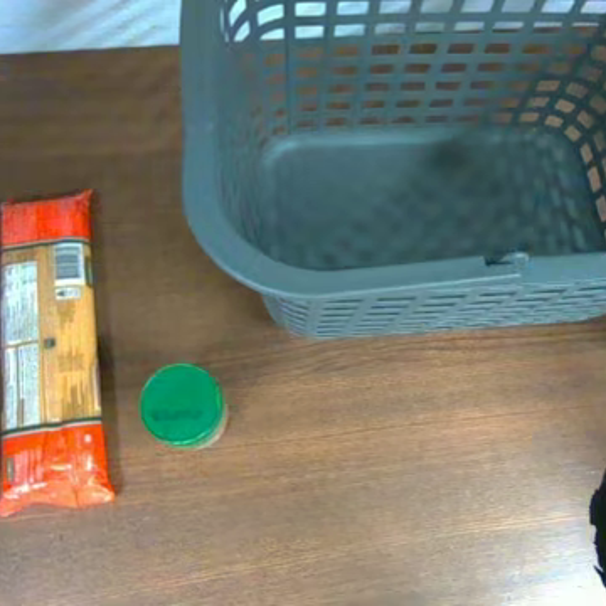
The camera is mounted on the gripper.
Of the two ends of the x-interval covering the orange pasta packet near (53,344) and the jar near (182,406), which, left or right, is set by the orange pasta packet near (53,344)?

left

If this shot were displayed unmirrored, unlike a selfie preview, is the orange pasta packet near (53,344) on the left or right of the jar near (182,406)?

left

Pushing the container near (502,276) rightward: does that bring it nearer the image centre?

no

